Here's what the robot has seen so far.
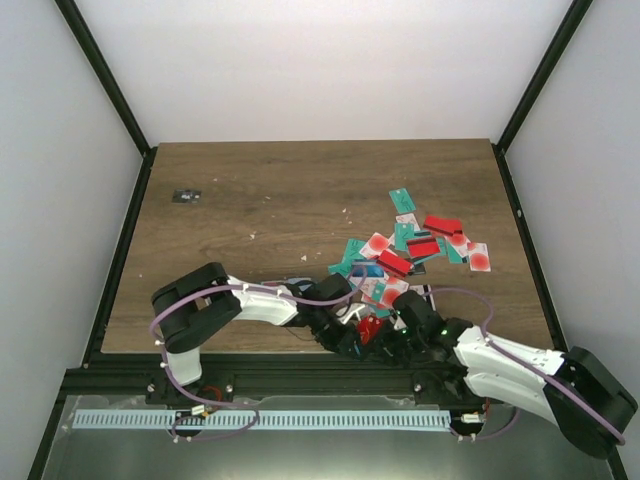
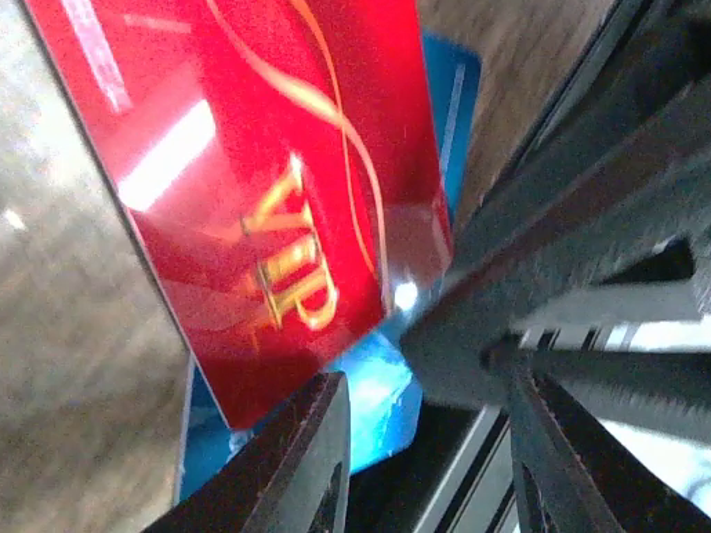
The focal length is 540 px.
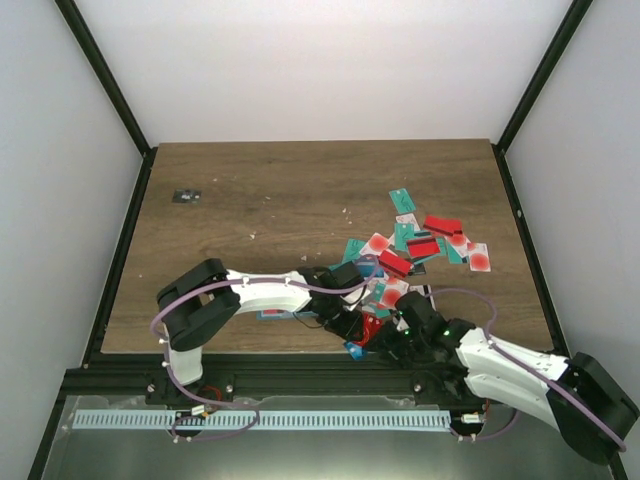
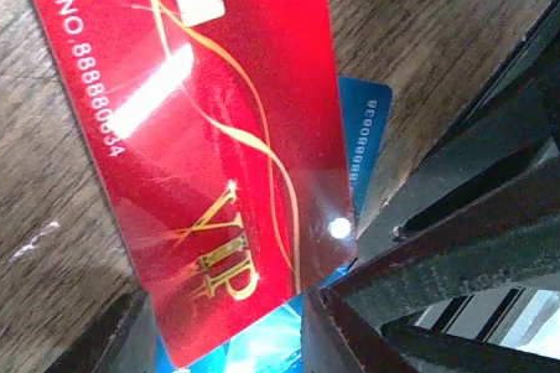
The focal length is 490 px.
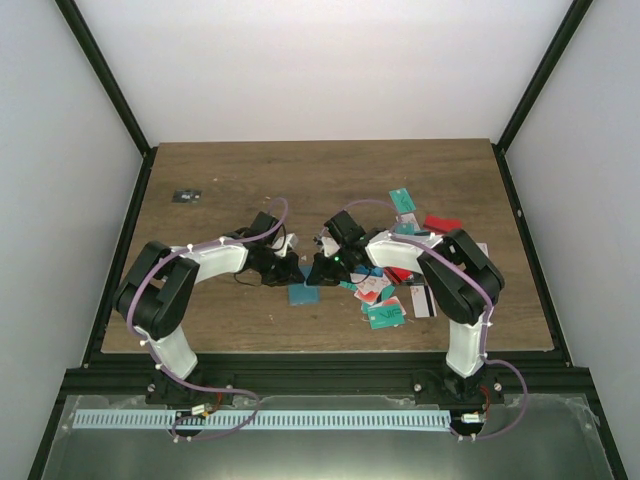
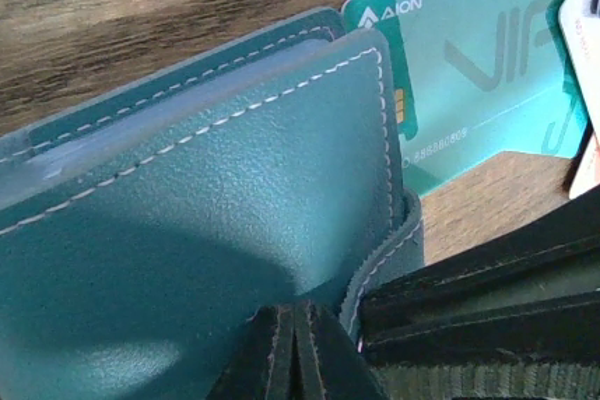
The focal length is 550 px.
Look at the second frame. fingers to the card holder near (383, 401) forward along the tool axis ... 12 mm
